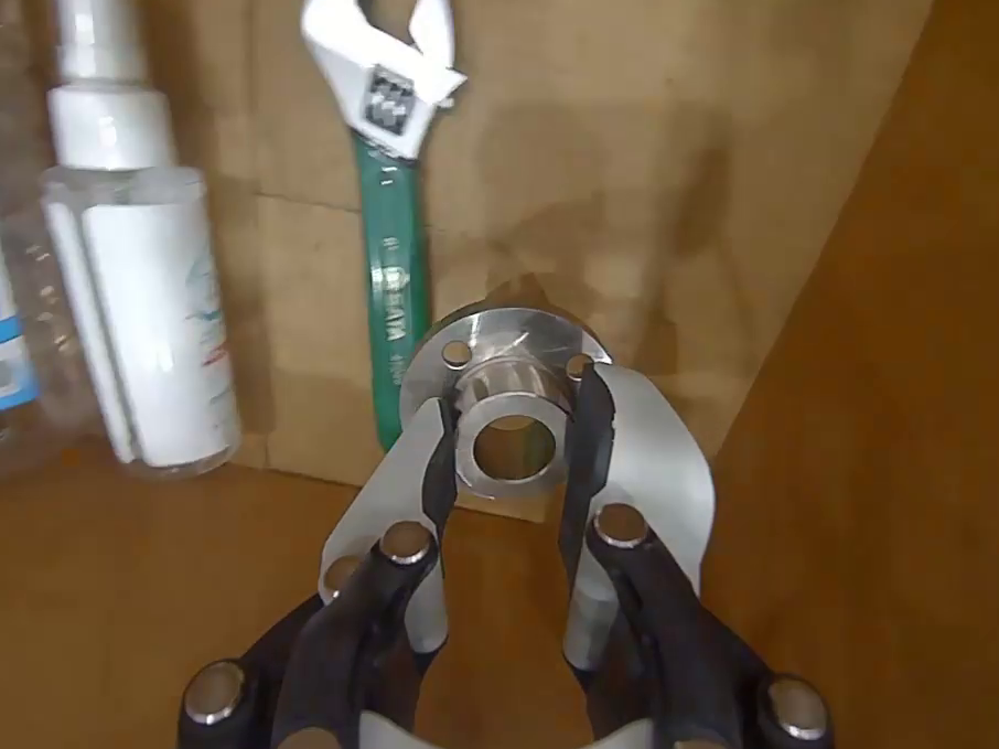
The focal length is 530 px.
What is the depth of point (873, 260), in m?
0.137
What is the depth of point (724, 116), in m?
0.142
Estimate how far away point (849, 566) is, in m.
0.126
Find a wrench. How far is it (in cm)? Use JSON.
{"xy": [388, 85], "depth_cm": 13.4}
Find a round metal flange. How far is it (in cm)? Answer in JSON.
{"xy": [511, 393], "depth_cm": 11.5}
